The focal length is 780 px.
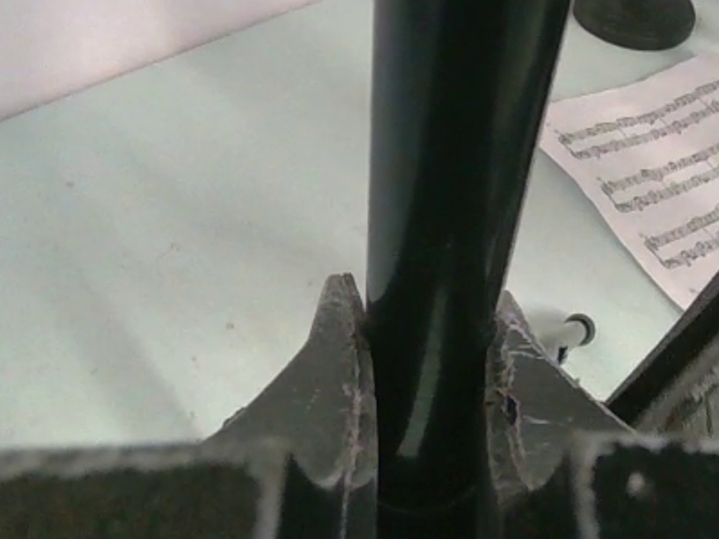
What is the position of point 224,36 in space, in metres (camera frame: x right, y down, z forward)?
(-0.107, -0.188, 0.629)

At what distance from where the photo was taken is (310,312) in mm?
464

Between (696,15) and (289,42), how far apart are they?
1.197ft

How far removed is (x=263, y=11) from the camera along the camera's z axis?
2.129 feet

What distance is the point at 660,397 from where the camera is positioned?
0.483 ft

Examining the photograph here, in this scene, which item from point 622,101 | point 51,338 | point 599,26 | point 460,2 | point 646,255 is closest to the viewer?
point 460,2

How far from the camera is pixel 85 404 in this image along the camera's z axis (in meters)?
0.429

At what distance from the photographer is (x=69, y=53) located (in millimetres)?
569

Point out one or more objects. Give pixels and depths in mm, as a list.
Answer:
- pole [482, 45]: 68 mm

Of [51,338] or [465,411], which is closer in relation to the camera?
[465,411]

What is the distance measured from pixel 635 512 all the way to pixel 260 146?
0.535m

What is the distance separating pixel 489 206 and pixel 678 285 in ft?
1.428

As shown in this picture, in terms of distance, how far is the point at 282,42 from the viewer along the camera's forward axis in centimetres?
62.6

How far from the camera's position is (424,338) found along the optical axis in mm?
97

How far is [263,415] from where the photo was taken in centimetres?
8.7

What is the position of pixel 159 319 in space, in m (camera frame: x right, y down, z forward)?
(-0.112, 0.028, 0.462)

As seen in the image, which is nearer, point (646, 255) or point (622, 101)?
point (646, 255)

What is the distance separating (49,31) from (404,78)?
0.542m
